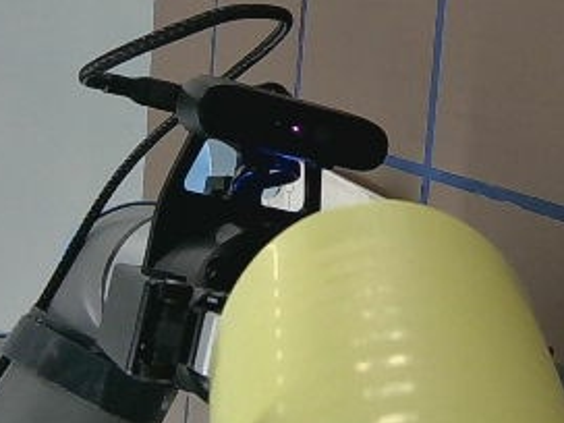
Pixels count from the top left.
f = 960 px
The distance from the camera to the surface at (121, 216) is 48.4 centimeters.
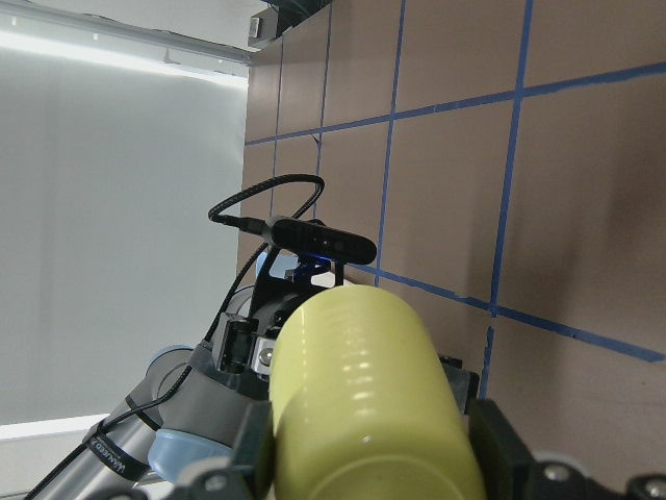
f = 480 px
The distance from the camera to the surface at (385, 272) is 74.5 centimeters.
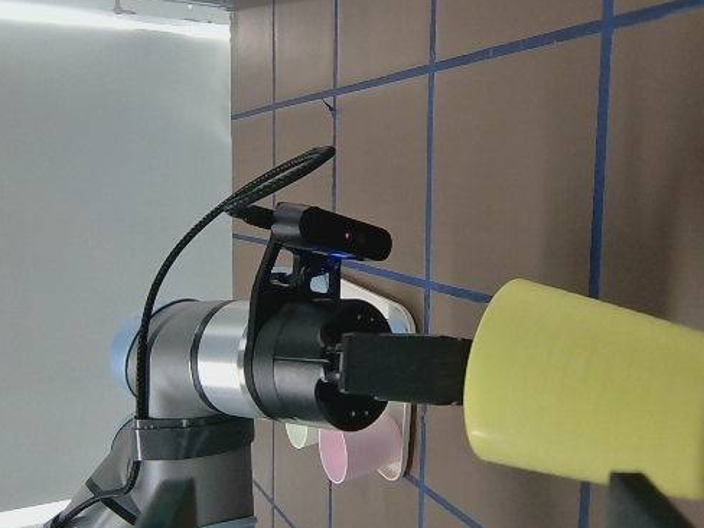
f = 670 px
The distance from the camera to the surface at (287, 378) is 34.3 centimeters.
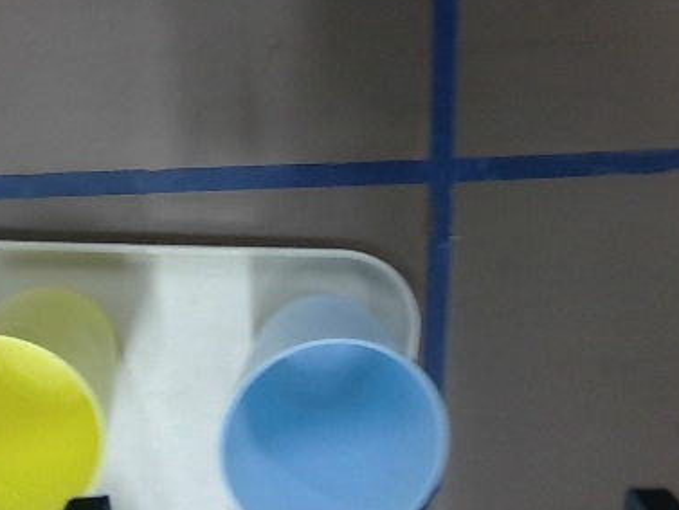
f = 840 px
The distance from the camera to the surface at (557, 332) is 37.5 centimeters.
